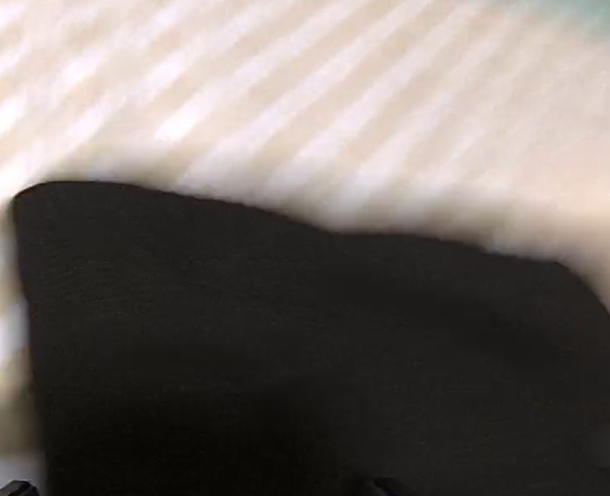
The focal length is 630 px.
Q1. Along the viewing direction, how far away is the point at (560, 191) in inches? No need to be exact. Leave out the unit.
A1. 14

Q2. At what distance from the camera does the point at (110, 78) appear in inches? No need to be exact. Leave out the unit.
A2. 10

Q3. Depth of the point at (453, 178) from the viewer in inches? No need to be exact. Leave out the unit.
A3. 12

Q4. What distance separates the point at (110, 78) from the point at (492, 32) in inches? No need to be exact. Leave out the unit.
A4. 11

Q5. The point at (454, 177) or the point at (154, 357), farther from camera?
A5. point at (454, 177)

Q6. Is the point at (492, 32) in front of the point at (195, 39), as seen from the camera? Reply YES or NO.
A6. NO

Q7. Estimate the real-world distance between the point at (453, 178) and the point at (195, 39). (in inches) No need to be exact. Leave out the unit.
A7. 6

